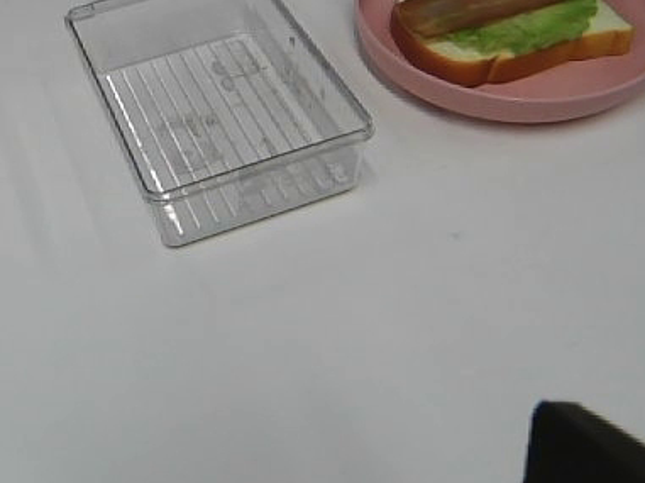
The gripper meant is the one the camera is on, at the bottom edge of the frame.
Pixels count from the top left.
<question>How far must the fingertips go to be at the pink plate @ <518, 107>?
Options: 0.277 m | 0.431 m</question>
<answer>0.431 m</answer>
